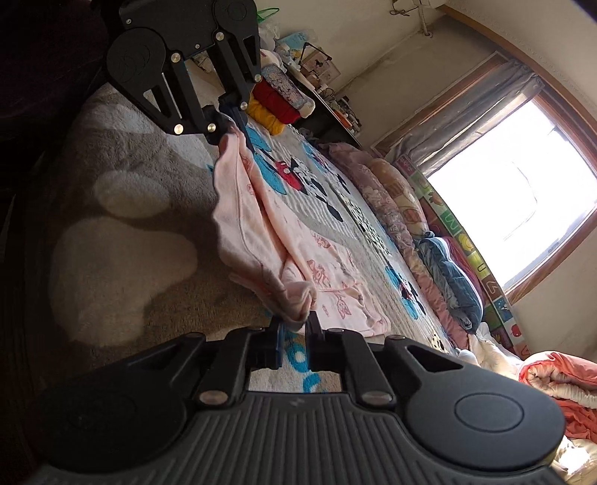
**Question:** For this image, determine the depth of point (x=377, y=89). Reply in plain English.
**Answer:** In camera coordinates, point (x=377, y=89) has a depth of 6.8 ft.

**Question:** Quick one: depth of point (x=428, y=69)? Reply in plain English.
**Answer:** Measured from the camera, point (x=428, y=69) is 6.0 ft away.

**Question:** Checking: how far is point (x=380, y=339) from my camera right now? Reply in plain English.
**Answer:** The depth of point (x=380, y=339) is 1.3 ft.

